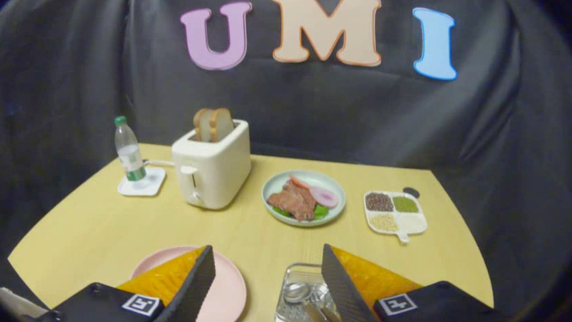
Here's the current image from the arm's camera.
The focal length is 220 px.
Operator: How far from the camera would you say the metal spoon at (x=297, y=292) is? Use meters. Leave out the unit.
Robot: 0.27
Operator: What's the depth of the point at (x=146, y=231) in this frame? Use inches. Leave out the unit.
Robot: 16
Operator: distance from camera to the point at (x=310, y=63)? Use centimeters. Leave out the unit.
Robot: 66
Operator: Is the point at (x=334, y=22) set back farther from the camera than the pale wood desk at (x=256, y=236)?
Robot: Yep.
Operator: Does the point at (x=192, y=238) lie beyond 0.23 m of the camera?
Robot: Yep.
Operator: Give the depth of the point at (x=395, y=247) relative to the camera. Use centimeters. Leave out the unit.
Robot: 40
